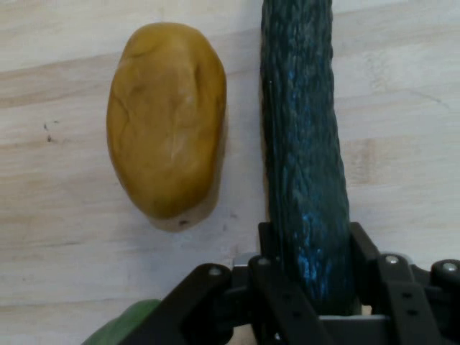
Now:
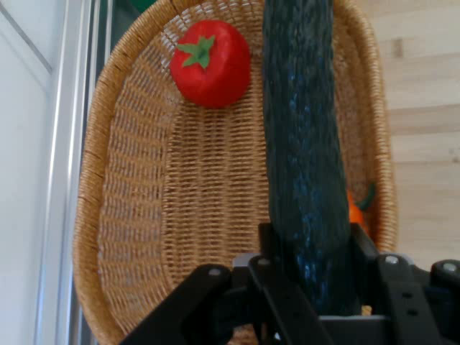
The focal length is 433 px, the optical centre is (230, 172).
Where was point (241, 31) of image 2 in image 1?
out of view
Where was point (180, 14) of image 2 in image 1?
out of view
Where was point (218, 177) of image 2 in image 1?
out of view
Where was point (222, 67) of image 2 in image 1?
out of view
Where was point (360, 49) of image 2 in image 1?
out of view
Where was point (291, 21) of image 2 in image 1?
moved
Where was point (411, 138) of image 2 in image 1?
[5, 113]
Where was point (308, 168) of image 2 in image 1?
moved
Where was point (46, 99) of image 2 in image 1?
out of view
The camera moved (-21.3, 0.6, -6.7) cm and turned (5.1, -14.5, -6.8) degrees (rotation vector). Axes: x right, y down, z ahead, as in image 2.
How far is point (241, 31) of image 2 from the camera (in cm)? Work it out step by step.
In image 1: out of view, so can't triangulate
Depth by eye: about 43.6 cm
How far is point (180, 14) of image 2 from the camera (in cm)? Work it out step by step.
In image 1: out of view, so can't triangulate
Depth by eye: about 42.6 cm
